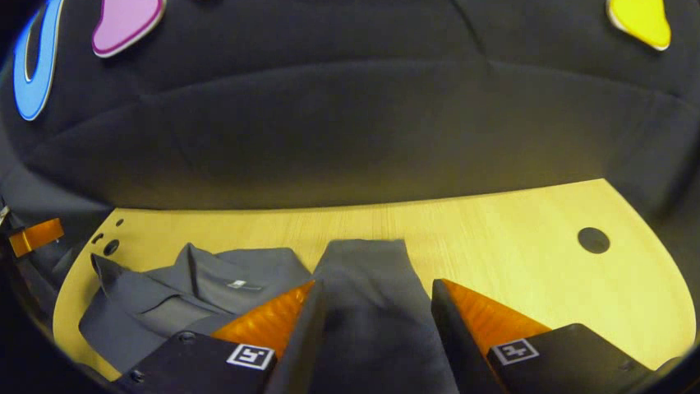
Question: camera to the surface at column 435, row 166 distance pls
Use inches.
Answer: 12.0 in

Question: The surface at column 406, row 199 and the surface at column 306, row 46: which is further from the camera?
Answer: the surface at column 406, row 199

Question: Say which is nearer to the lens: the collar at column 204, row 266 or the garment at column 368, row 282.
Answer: the garment

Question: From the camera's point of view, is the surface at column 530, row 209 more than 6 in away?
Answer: yes

